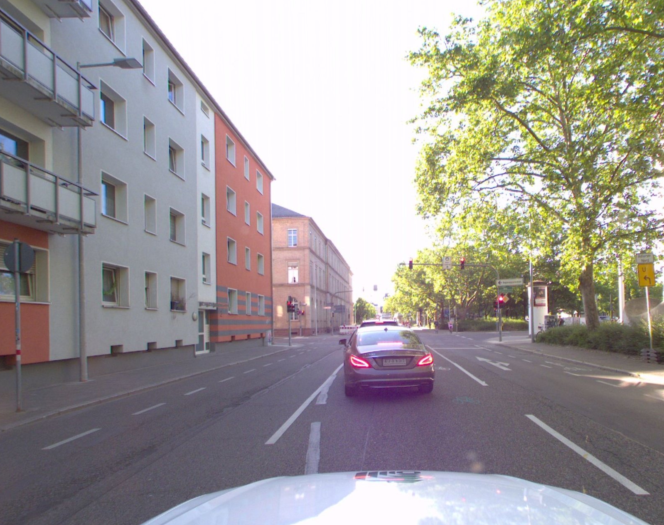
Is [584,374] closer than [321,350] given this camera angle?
Yes

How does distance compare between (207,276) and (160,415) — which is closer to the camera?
(160,415)

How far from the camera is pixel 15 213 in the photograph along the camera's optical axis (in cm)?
952

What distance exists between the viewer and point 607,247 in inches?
749

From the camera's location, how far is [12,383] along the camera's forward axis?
33.0ft

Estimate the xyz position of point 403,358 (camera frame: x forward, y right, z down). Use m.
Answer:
(7.42, 1.38, 1.80)

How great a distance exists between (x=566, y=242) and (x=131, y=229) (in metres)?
16.6

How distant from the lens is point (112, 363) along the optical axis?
13394 mm

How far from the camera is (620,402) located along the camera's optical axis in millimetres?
6545

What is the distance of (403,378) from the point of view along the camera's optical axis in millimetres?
7195

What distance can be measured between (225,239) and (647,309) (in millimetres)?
20062

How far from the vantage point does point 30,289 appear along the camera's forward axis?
438 inches

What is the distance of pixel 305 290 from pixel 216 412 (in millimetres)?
39918

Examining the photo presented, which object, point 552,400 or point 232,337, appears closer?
point 552,400

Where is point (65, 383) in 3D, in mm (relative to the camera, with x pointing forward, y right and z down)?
(11356, -6979, 3229)

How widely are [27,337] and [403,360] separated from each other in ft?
29.4

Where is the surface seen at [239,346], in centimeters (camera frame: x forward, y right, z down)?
(2378, -525, 485)

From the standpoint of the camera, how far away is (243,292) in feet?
80.8

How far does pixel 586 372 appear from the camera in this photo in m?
10.6

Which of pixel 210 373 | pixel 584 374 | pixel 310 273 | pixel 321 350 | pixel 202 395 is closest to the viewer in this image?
pixel 202 395

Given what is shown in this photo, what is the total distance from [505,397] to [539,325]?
77.7ft

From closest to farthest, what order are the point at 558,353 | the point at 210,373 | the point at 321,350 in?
1. the point at 210,373
2. the point at 558,353
3. the point at 321,350

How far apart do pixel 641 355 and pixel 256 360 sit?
50.7ft
